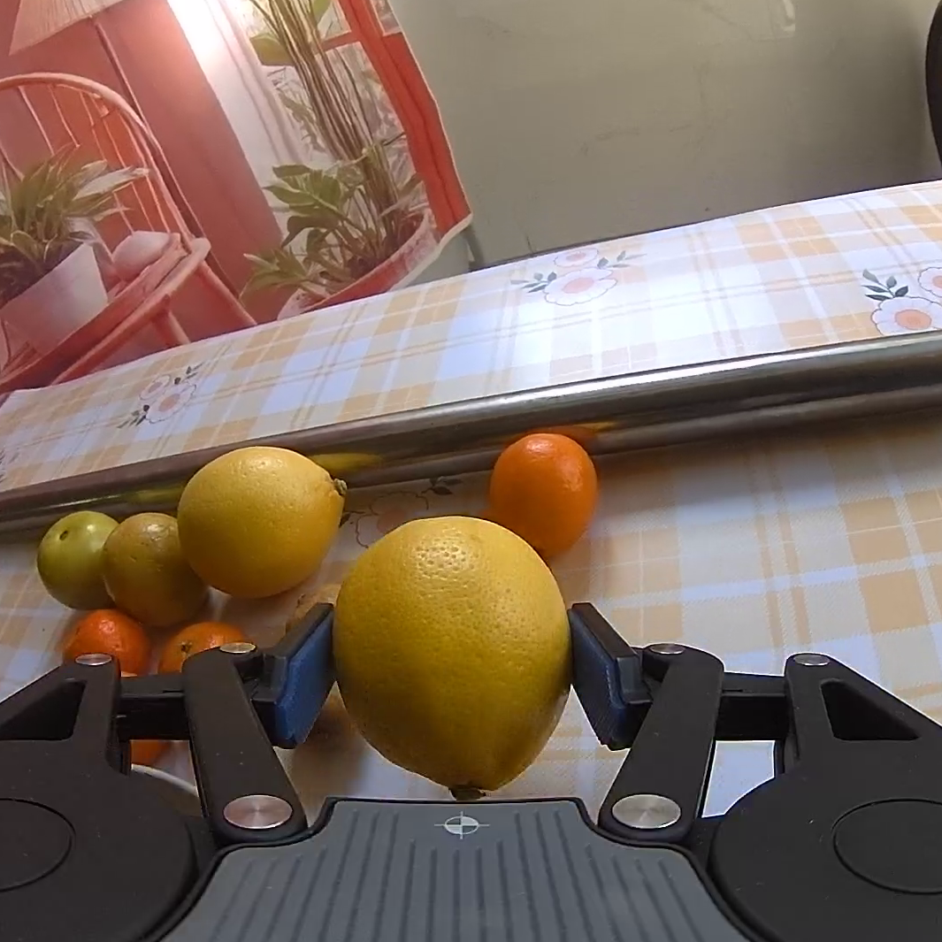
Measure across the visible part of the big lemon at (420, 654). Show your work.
Real size ≈ 4.3 cm
Edge pixels: (334, 654), (569, 654)
Apparent size = 569 − 334 = 235 px
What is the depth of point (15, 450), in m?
0.465
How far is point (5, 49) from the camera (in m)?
0.514
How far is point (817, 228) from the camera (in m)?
0.311
